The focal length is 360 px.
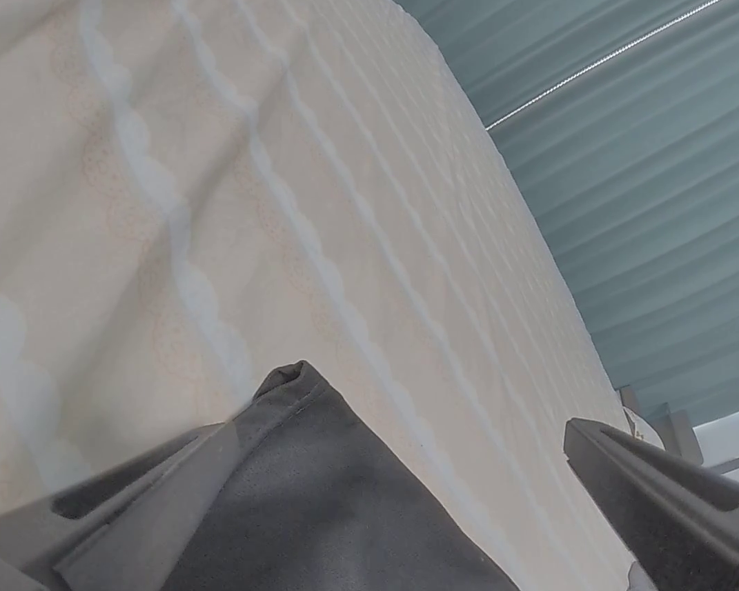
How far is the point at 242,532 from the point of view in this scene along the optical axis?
11.5 centimetres

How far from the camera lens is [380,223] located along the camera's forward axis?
274 mm

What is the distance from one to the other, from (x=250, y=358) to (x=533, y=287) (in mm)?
598

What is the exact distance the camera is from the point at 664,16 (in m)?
0.795

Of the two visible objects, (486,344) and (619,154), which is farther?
(619,154)

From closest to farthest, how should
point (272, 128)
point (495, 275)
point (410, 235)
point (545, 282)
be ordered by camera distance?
1. point (272, 128)
2. point (410, 235)
3. point (495, 275)
4. point (545, 282)

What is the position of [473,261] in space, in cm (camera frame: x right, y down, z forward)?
(12.1, -3.8, 40.7)

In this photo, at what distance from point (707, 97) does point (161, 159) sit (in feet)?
5.348

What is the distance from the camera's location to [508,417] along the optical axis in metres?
0.328

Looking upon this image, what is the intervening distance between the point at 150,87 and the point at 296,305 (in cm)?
13.4

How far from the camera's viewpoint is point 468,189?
0.521 m

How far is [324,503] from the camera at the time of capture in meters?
0.144

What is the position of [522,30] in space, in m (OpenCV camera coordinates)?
(0.579, -1.006, 1.070)

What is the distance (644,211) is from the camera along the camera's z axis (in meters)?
1.121

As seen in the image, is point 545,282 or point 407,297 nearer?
point 407,297

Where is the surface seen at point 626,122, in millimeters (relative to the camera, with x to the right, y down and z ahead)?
(954, -625, 1033)

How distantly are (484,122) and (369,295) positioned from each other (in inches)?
52.48

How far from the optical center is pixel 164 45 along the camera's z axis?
0.157 m

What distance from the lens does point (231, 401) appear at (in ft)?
0.449

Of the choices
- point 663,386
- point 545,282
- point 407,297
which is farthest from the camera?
point 663,386

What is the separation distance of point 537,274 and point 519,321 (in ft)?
0.991

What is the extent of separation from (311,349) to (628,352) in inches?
65.78

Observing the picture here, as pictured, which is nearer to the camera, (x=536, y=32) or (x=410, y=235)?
(x=410, y=235)
